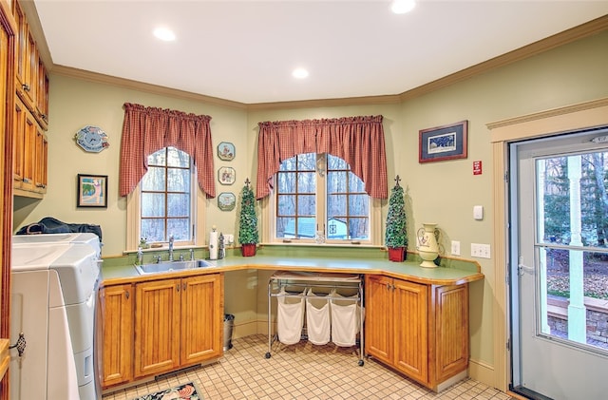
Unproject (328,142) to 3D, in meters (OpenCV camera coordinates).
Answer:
(0.27, -0.65, 3.59)

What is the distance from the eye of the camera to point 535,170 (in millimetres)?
2508

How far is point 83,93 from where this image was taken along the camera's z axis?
2.91m

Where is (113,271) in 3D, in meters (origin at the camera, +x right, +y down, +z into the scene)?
(-1.65, 0.62, 2.79)

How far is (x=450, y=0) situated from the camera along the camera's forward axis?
191 centimetres

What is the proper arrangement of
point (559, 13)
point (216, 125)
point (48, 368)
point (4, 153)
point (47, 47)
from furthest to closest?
point (216, 125)
point (47, 47)
point (559, 13)
point (48, 368)
point (4, 153)

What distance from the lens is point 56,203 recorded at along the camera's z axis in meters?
2.78

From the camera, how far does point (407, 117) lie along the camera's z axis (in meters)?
3.42

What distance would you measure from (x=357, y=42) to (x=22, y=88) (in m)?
2.17

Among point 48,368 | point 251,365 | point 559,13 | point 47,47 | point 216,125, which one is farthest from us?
point 216,125

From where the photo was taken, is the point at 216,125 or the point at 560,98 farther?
the point at 216,125

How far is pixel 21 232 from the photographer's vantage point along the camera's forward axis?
241cm

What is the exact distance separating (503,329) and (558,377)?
444mm

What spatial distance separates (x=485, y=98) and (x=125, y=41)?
2.92 metres

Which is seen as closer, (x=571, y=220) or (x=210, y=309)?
(x=571, y=220)

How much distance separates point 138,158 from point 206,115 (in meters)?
0.86

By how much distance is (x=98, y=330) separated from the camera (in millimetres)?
1723

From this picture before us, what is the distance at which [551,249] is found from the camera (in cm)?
245

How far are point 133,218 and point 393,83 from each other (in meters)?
2.87

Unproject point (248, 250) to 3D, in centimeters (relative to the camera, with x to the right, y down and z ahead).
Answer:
(-62, 56, 356)

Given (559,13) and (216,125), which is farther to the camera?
(216,125)

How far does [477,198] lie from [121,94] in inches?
135

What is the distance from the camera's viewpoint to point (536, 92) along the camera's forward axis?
96.0 inches
